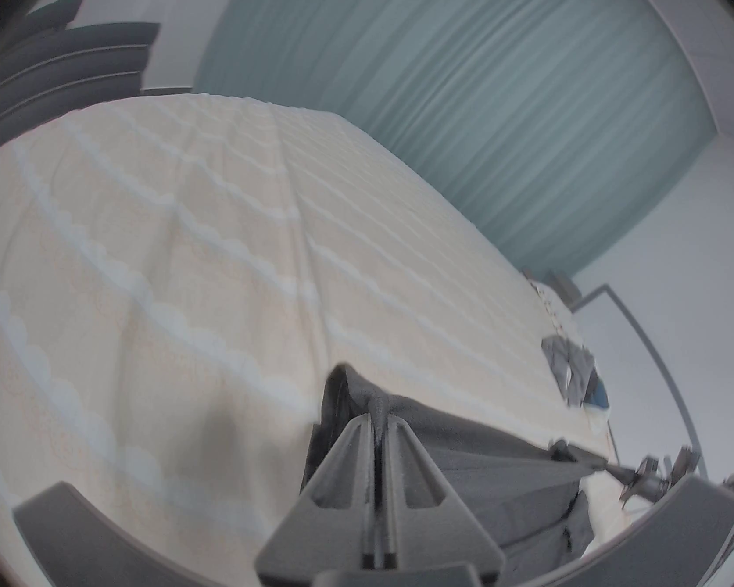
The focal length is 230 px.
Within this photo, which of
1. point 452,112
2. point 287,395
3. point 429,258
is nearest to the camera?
point 287,395

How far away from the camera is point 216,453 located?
9.0 cm

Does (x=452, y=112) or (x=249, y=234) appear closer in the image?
(x=249, y=234)

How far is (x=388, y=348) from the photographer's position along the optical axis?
8.25 inches

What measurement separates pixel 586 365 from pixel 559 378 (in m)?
0.116

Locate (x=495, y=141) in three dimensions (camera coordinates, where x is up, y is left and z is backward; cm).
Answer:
(91.4, -74.5, -108.8)

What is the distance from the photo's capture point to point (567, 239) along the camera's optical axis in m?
1.291

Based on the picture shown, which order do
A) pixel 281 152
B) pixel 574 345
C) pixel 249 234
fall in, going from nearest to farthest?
pixel 249 234, pixel 281 152, pixel 574 345

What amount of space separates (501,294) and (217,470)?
71.5cm

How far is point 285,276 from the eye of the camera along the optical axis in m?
0.184

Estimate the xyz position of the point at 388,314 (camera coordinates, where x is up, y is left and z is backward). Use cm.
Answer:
(-2.2, -2.3, -24.0)

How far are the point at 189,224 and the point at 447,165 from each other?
4.786 ft

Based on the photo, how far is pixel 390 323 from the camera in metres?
0.232

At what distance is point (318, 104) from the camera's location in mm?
1163

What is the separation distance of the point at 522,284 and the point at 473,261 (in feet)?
2.159

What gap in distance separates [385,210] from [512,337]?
1.280 ft

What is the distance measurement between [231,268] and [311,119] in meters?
0.722

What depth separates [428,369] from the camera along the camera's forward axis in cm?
22.4

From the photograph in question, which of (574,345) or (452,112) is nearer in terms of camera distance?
(574,345)

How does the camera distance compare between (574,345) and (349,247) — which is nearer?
(349,247)

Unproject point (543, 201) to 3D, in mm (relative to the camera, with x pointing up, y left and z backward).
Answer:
(626, -1156, -1203)

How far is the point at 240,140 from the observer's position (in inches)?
10.96

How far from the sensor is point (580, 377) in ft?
1.536
